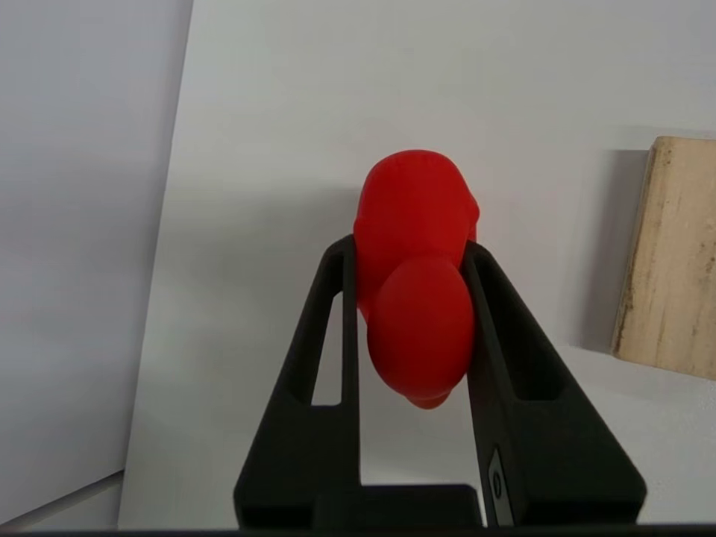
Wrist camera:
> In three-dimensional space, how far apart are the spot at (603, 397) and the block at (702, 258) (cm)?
5.0cm
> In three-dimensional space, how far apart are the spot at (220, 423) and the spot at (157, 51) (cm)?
16.2cm
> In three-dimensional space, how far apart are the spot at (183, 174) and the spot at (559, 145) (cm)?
15.5cm
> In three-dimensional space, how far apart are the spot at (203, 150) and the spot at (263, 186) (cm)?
3.6cm
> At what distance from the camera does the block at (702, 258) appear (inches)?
4.8in
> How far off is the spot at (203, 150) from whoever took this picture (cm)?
21.2cm
